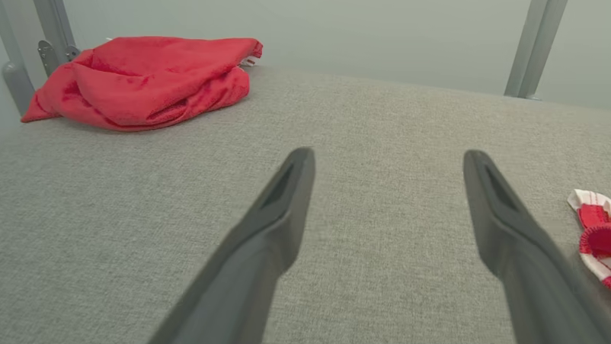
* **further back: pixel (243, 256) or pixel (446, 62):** pixel (446, 62)
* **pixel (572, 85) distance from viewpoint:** 70 cm
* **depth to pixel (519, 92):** 74 cm
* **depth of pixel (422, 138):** 34 cm
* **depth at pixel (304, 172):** 9 cm
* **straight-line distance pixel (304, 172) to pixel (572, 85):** 85 cm
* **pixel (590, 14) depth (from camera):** 61 cm
